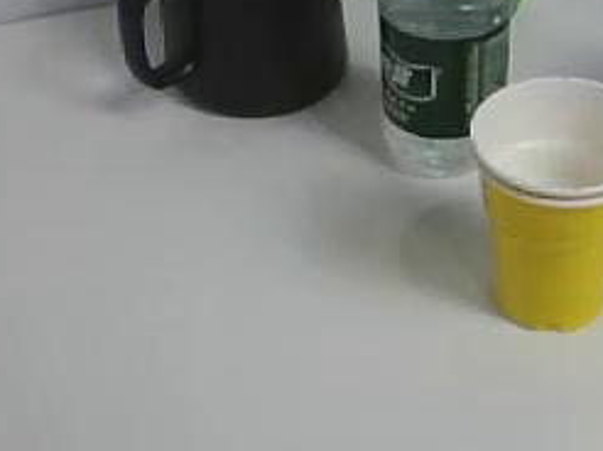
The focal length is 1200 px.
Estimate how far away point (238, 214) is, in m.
0.538
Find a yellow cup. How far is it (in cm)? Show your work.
Pixel: (557, 204)
Edge pixels: (557, 77), (592, 323)
Apparent size = sqrt((592 - 557)^2 + (323 - 77)^2) = 248 px
True size: about 9.8 cm
Distance = focal length * true size / apparent size = 1200 * 9.8 / 248 = 47.4 cm
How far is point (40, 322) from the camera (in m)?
0.487
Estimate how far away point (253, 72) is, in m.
0.571
